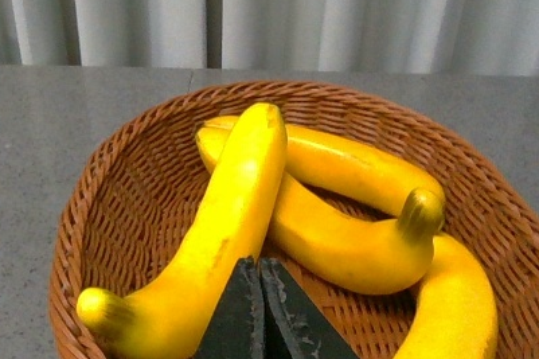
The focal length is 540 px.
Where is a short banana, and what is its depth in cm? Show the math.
Location: (339, 164)
Edge pixels: (352, 198), (371, 146)
Apparent size = sqrt((371 - 352)^2 + (198 - 146)^2) = 55 px
Physical size ≈ 3.9 cm
Distance from the camera = focal length * physical size / apparent size = 540 * 3.9 / 55 = 38.3 cm
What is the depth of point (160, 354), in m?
0.242
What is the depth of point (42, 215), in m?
0.399
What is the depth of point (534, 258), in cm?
27.6
